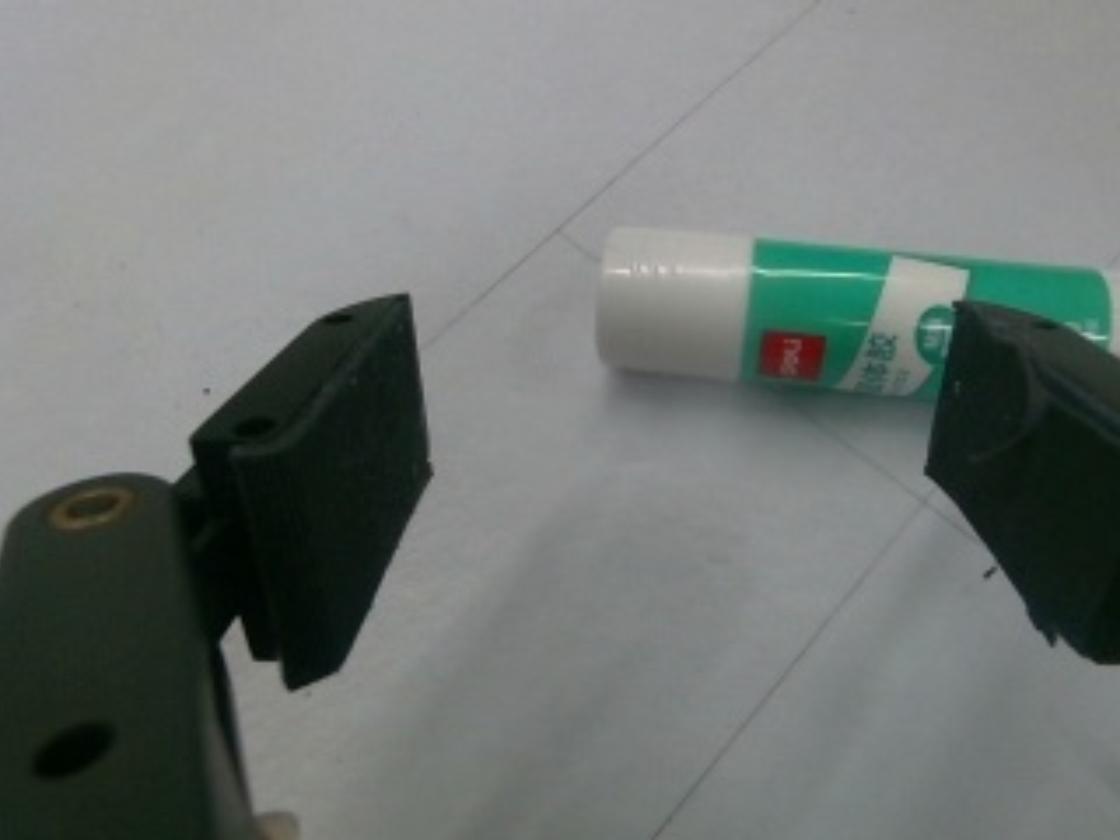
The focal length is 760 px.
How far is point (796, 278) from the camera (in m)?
0.13
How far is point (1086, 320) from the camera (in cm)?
11.9
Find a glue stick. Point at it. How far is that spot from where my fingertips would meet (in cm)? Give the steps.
Where the fingertips would meet: pixel (663, 387), depth: about 10.8 cm
Glue stick: pixel (726, 306), depth: about 12.9 cm
Ahead = object depth - fingertip depth = 12.9 - 10.8 = 2.1 cm
Right of the fingertips: about 1.1 cm
Down from the fingertips: about -1.5 cm
Total distance = sqrt(ahead^2 + right^2 + down^2) = sqrt(2.1^2 + 1.1^2 + (-1.5)^2) = 2.8 cm
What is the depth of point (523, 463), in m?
0.14
